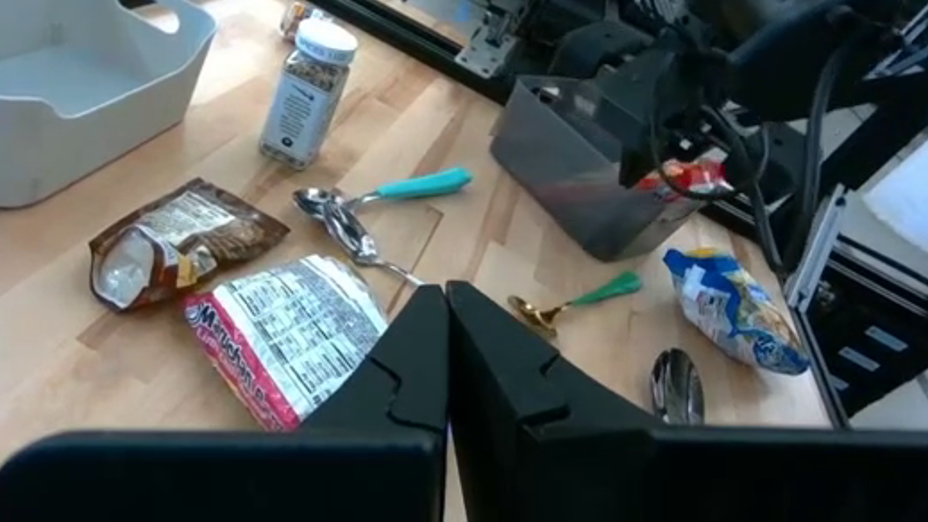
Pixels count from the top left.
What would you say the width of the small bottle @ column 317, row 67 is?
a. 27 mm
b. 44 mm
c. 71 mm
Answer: b
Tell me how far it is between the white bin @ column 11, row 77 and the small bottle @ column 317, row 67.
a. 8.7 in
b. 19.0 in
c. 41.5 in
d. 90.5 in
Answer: a
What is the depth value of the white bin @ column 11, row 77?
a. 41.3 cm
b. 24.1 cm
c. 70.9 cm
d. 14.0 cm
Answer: a
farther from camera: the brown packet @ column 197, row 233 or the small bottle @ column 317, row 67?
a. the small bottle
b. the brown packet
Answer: a
